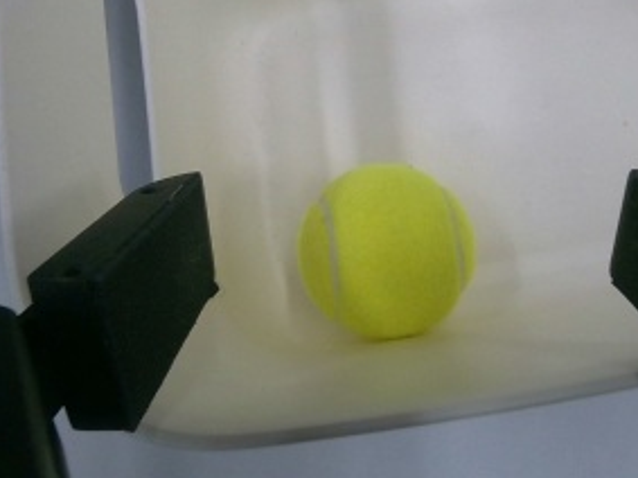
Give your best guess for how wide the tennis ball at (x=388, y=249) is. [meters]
Around 0.063 meters
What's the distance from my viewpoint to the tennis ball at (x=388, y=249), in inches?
Around 6.7 inches
